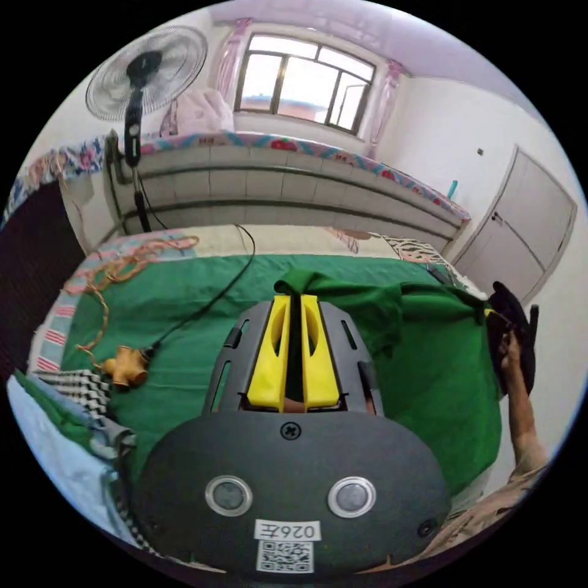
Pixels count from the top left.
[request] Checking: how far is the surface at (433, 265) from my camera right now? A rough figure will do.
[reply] 82 centimeters
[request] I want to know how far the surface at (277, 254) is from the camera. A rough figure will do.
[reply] 57 centimeters
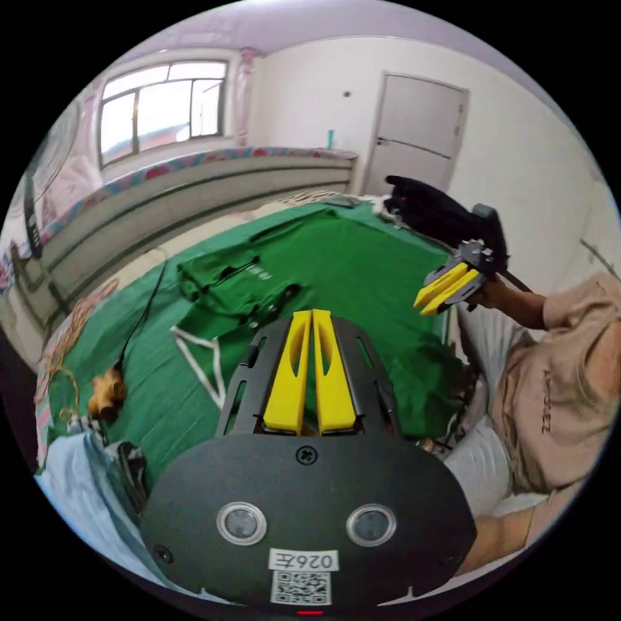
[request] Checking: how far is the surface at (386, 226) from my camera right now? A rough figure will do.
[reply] 85 centimeters
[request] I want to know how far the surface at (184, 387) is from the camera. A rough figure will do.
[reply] 27 centimeters
